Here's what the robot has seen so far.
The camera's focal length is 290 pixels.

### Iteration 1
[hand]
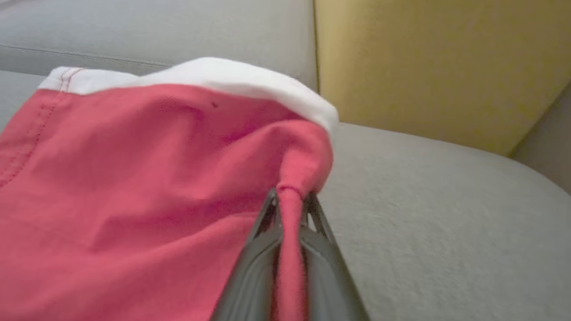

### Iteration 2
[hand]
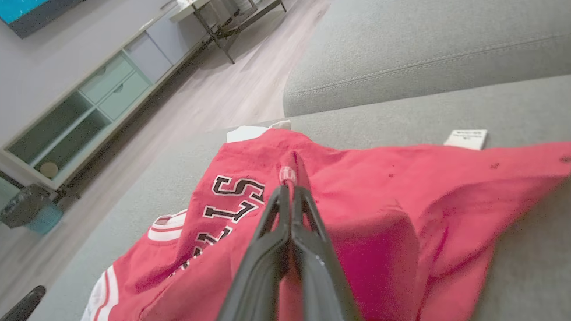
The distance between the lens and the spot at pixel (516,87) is 26.4 cm.
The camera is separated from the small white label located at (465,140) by 24.0 cm.
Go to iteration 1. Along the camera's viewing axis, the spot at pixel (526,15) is 30.4 cm out.
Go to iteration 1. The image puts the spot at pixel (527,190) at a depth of 28.4 cm.
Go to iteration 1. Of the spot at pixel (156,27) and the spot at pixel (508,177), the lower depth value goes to the spot at pixel (508,177).
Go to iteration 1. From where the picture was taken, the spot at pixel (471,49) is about 33.2 cm away.
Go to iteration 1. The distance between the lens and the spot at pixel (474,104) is 37.5 cm.
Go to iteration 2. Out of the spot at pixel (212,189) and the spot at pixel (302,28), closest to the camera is the spot at pixel (212,189).
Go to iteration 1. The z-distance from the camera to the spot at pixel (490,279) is 17.9 cm.
